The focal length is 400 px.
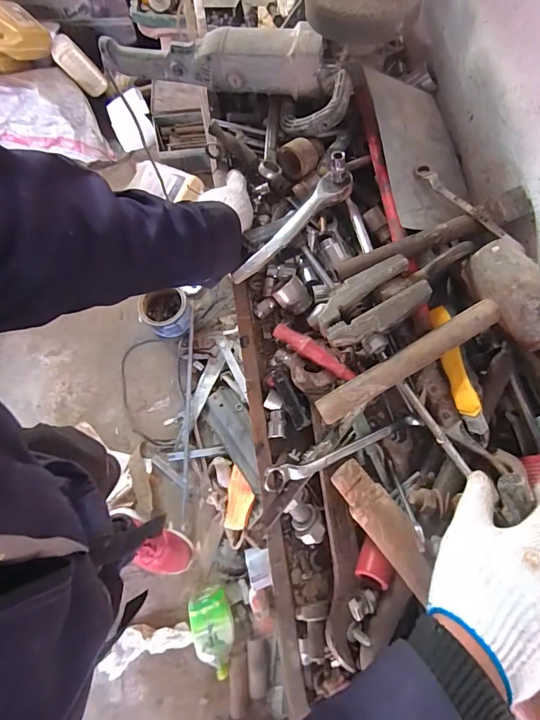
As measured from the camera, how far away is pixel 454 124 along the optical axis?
1.708 ft

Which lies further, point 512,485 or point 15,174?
point 512,485

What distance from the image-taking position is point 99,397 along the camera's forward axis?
1494 mm

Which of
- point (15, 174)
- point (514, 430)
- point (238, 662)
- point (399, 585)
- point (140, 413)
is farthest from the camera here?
point (140, 413)

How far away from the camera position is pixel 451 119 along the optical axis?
52.6cm

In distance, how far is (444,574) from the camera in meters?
0.348

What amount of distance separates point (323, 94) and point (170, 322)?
3.268ft

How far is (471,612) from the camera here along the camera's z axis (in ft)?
1.044

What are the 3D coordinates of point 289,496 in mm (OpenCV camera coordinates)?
(24, 129, 434)

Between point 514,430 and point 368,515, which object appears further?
point 514,430

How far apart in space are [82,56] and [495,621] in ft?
6.776

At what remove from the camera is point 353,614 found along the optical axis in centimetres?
42.5

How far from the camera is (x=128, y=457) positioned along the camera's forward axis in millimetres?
1414

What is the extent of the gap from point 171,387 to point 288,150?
3.622 feet

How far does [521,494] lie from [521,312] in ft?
0.563

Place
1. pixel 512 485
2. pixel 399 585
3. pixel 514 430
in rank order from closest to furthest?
pixel 512 485, pixel 399 585, pixel 514 430

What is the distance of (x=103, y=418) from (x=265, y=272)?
3.603 ft

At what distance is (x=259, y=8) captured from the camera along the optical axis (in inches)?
24.73

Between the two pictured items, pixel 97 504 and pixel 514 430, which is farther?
pixel 97 504

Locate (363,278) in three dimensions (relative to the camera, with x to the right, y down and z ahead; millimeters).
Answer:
(107, -95, 434)

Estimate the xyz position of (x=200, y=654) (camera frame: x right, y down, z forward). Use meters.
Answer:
(-0.167, 0.753, 1.262)

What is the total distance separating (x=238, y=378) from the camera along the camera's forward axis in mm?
1445

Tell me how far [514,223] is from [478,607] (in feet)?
1.292
